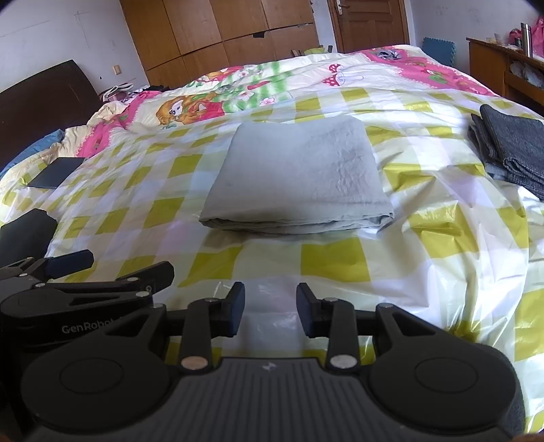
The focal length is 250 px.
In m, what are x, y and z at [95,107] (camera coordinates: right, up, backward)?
(-1.119, 0.782, -1.223)

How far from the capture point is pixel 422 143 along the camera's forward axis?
30.3cm

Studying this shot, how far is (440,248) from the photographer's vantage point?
0.17 m

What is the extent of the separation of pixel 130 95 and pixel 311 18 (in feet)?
5.42

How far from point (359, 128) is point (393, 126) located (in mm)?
82

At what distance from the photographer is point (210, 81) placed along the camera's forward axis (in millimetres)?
1021

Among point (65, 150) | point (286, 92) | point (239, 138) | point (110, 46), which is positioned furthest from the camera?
point (110, 46)

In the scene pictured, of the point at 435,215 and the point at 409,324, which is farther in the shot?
the point at 435,215

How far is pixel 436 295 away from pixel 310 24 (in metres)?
2.42

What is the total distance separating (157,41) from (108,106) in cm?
123.8

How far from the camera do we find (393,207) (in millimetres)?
237

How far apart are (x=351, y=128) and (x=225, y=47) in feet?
7.20

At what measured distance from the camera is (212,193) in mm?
288

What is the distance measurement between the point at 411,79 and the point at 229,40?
6.295 ft

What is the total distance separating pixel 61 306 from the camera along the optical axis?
84 millimetres

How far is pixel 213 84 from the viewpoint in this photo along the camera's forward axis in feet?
3.27

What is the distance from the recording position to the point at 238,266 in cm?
22.9

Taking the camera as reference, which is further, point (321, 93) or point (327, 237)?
point (321, 93)

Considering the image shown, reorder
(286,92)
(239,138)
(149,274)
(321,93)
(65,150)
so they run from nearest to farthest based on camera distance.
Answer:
1. (149,274)
2. (239,138)
3. (321,93)
4. (286,92)
5. (65,150)

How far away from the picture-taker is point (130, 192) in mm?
411

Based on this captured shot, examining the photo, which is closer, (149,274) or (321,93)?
(149,274)

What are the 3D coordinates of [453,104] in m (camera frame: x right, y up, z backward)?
(0.385, 0.257, -0.375)

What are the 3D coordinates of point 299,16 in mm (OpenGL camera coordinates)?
(275, 1856, -1627)
